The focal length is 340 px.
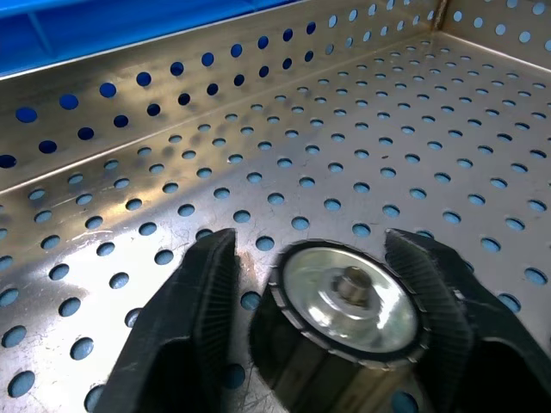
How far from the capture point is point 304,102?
6.93 inches

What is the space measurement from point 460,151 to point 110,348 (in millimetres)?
152

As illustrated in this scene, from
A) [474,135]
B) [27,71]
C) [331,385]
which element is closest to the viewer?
[331,385]

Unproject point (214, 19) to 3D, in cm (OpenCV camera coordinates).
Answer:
(-2.8, -9.6, 16.8)

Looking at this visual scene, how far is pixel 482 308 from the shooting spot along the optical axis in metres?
0.07

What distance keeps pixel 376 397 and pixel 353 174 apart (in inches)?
3.47

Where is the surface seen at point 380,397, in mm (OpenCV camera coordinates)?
(22, 37, 67)

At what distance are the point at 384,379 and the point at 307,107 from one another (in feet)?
0.45

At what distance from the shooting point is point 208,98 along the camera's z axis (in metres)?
0.17

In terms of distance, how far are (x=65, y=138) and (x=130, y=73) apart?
37mm

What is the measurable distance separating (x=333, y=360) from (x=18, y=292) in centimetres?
9.8

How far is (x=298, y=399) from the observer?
74 mm

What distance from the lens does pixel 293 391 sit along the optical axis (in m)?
0.07

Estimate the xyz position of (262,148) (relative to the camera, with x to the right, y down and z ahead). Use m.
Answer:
(-0.004, -0.028, 0.153)

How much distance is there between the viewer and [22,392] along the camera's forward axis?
0.270 ft

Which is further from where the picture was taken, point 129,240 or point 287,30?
point 287,30

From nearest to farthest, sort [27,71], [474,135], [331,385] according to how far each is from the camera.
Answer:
[331,385] < [27,71] < [474,135]

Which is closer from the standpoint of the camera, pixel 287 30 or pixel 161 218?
pixel 161 218

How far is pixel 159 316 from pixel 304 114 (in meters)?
0.13

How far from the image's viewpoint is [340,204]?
12.7 cm

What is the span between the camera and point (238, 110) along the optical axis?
0.17 metres

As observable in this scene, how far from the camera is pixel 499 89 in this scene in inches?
7.37

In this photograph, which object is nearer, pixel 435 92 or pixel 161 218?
pixel 161 218
